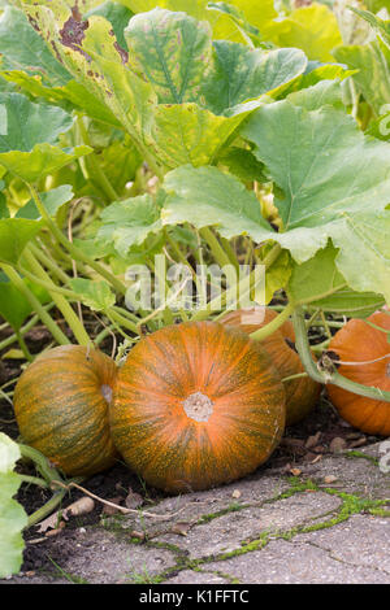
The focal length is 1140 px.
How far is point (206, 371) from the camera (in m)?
1.648
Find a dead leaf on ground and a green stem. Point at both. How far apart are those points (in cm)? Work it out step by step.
Dead leaf on ground: pixel (66, 513), depth ≈ 164.7 cm
Green stem: pixel (73, 247), depth ≈ 179.6 cm
Difference across the image ≈ 39.4 cm
Depth difference = 179.6 - 164.7 = 14.9 cm
Total distance = √(difference across the image² + depth difference²) = √(39.4² + 14.9²) = 42.1 cm
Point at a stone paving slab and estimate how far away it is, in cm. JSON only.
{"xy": [252, 524], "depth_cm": 153.1}
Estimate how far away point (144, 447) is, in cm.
163.2
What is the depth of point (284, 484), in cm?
166.2
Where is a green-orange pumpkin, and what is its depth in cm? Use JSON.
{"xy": [196, 406], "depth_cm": 163.7}
